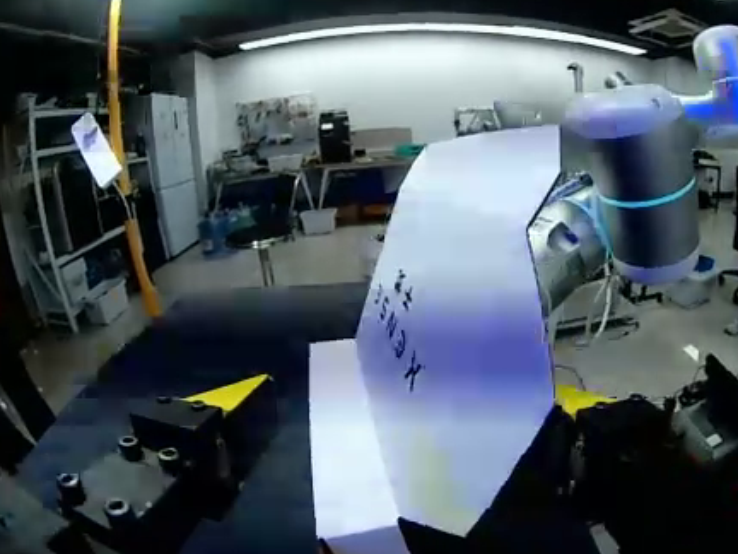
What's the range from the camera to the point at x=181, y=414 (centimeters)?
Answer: approximately 7.5 cm
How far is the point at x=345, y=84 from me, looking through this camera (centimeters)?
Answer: approximately 444.0 cm
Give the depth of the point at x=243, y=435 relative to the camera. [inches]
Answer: approximately 3.6 in
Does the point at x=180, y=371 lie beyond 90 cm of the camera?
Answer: no
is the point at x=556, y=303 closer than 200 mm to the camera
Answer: no
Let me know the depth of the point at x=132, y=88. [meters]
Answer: approximately 3.032 m
